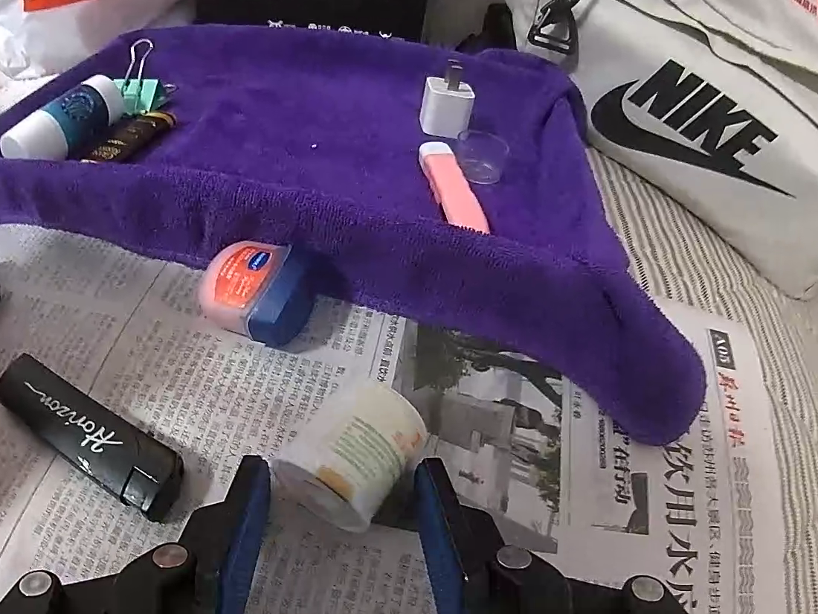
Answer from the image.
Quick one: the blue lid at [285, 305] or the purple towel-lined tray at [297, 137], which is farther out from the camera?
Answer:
the purple towel-lined tray
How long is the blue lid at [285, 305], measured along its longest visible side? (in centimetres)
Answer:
3.4 centimetres
